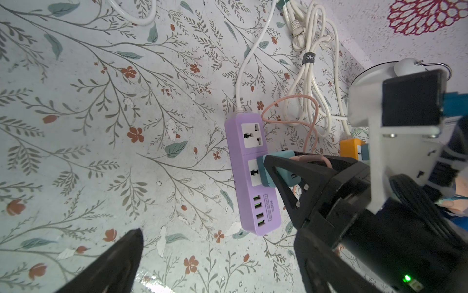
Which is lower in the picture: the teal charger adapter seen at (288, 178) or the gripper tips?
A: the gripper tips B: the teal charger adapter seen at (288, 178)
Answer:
A
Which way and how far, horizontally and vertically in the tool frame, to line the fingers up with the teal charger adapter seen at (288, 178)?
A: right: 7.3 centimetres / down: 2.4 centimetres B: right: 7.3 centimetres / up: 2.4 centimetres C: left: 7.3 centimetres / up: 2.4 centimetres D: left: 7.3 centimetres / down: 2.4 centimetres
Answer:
A
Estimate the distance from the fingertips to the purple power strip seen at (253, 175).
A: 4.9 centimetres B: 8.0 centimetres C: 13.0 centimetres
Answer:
C
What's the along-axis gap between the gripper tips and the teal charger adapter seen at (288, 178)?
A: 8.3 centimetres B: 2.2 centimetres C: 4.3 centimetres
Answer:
A
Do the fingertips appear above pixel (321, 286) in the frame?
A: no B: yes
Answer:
B
